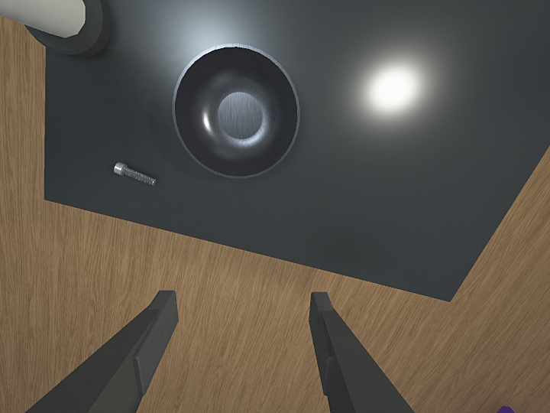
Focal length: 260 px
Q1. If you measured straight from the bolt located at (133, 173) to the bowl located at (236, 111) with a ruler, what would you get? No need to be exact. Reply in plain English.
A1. Around 16 cm.

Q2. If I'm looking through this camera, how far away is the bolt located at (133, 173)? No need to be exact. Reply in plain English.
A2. Maybe 35 cm.

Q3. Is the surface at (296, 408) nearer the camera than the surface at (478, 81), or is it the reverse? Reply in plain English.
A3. It looks like the surface at (478, 81) is nearer.

